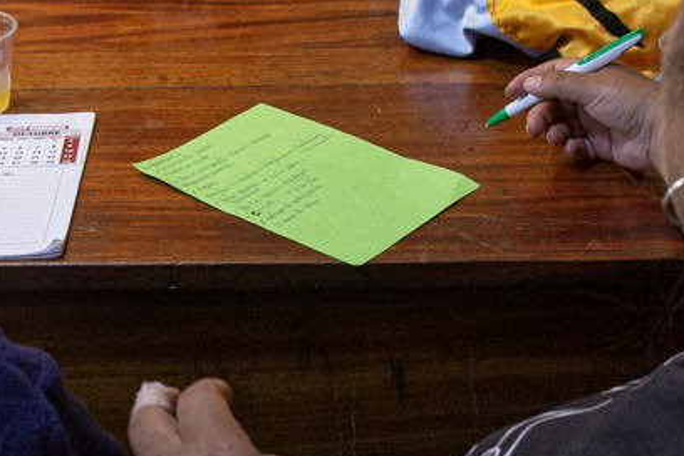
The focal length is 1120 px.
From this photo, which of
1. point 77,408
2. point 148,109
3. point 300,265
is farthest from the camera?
point 148,109

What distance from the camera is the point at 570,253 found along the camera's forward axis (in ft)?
3.52

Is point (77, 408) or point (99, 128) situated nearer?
point (77, 408)

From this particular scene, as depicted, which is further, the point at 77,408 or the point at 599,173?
the point at 599,173

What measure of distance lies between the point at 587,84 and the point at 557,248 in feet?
0.69

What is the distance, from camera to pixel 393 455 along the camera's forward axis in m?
1.35

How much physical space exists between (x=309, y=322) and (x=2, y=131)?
15.9 inches

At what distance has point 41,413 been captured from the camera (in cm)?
62

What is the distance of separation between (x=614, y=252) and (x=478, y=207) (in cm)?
14

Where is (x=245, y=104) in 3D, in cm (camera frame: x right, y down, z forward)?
(-11, -14, 130)

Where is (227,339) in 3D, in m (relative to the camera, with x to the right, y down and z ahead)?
(-0.13, 0.12, 1.21)

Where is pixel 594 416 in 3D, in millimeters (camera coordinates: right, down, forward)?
(171, 128, 765)

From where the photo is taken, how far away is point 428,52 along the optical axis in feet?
4.59

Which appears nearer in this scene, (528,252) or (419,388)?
(528,252)

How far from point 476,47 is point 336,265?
46 centimetres

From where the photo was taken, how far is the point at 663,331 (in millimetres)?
1244

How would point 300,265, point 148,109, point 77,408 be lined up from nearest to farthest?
1. point 77,408
2. point 300,265
3. point 148,109

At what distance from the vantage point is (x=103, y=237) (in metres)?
1.09

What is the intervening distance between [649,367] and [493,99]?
1.18 ft

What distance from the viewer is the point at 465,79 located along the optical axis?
135cm

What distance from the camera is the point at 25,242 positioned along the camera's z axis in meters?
1.07

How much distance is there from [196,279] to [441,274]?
0.23 metres

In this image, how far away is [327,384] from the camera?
50.2 inches
